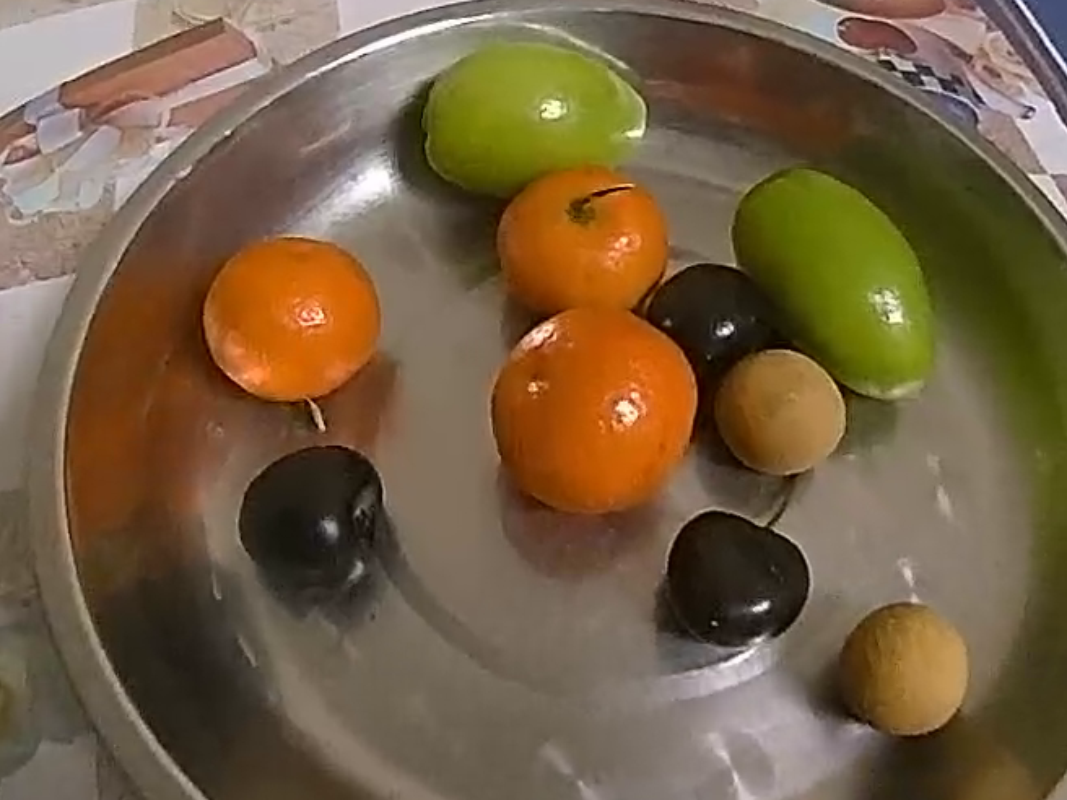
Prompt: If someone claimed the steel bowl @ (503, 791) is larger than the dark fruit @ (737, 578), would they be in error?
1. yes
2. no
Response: 2.

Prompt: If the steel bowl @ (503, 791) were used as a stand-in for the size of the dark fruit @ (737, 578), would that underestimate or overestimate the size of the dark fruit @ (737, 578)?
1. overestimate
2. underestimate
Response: 1.

